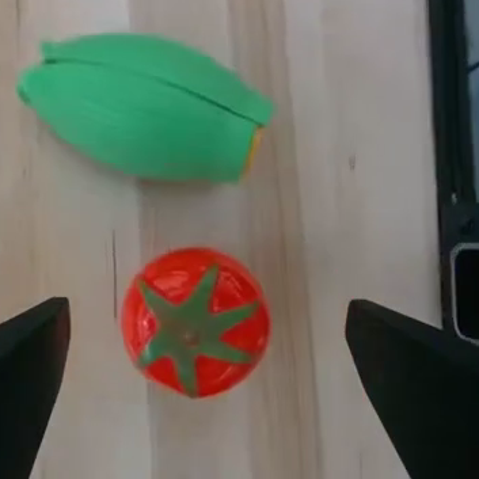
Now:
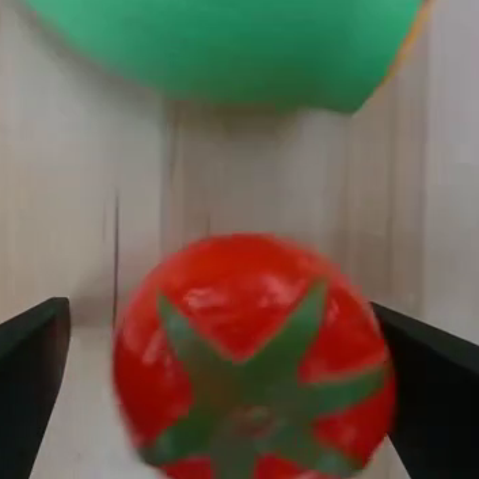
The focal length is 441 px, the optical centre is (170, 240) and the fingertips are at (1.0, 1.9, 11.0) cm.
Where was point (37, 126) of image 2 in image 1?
[65, 197]
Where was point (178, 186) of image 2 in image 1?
[150, 225]
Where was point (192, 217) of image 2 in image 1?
[159, 242]
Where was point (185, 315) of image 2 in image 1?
[153, 290]
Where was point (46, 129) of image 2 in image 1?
[70, 198]
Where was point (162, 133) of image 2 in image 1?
[142, 197]
